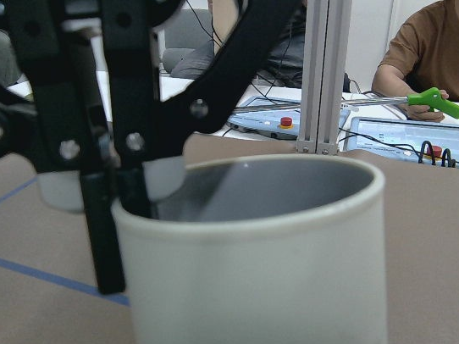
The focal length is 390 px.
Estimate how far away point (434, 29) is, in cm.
132.9
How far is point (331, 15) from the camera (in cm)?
55.9
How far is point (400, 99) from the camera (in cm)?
98.6
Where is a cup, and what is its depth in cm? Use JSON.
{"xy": [257, 284], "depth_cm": 10.9}
